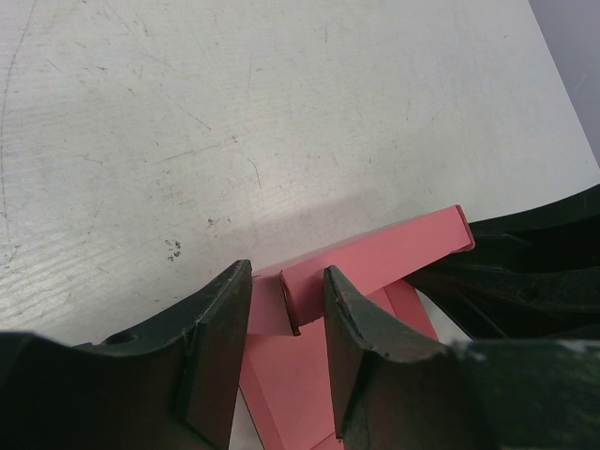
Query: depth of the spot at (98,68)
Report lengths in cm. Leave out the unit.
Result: 19.9
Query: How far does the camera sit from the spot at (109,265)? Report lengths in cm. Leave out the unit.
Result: 18.2
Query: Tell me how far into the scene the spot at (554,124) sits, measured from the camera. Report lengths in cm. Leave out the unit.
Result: 50.5
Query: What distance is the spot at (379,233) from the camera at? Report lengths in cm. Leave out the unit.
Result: 18.1
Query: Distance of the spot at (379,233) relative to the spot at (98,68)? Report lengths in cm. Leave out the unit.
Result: 17.4
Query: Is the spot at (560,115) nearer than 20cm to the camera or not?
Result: No
